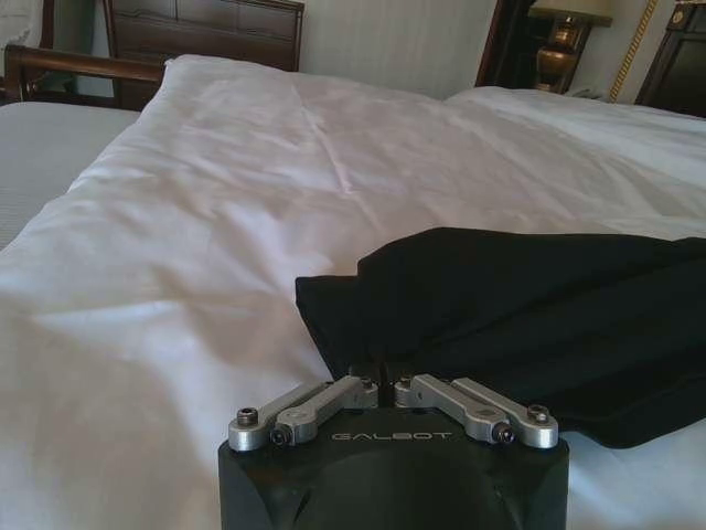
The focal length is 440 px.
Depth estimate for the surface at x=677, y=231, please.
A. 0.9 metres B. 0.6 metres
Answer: B.
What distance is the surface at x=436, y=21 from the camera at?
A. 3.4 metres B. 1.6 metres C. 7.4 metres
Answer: A.
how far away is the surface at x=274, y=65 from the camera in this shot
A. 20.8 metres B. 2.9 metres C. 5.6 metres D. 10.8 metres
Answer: B.
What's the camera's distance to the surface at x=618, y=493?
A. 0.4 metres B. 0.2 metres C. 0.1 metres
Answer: B.
